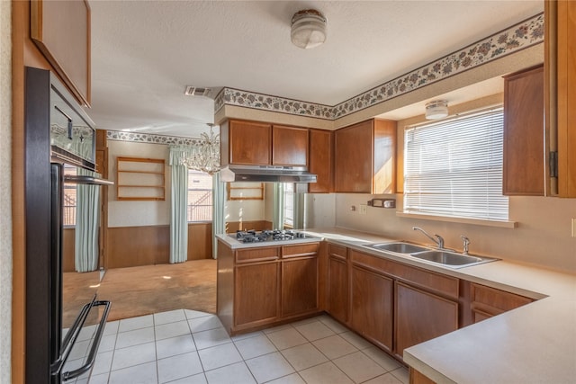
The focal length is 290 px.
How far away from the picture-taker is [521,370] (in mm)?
843

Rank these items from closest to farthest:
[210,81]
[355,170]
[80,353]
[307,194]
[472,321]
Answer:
[80,353]
[472,321]
[210,81]
[355,170]
[307,194]

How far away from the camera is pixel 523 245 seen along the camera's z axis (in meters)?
2.07

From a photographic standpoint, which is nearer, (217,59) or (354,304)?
(217,59)

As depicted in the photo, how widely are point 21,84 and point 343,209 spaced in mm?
3571

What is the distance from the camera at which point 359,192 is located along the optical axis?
320 cm

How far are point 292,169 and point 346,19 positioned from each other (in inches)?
70.8

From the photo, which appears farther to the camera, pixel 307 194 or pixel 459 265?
pixel 307 194

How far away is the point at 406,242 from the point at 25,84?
2.95 m

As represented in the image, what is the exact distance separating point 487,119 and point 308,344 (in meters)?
2.47

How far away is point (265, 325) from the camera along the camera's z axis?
290 centimetres

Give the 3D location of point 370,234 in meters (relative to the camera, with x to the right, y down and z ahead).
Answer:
(0.98, 0.50, 3.39)

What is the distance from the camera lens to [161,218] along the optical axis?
561 centimetres

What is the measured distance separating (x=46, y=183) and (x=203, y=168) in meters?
3.83

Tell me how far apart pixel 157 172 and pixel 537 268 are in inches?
222

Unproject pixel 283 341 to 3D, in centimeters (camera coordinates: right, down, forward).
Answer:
(-5, 140, 268)

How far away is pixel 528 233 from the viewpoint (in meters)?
2.04

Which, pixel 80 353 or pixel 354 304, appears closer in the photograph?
pixel 80 353

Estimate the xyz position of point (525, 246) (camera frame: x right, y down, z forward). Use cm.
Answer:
(171, 40, 206)

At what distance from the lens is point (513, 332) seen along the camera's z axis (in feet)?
3.49

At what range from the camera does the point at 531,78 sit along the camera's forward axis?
175 cm

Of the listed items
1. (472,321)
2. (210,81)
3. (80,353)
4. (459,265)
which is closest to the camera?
(80,353)

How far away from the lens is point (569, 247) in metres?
1.84
